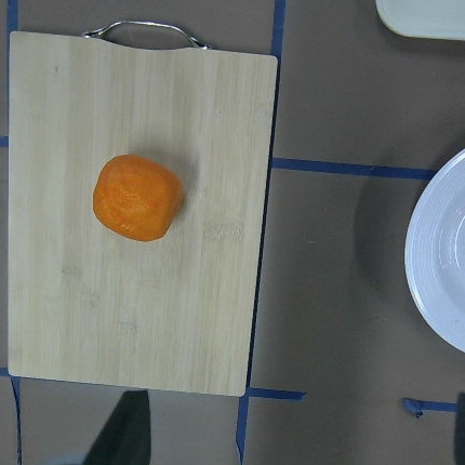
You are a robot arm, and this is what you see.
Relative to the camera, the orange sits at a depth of 41.3 cm.
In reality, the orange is 7.2 cm wide.
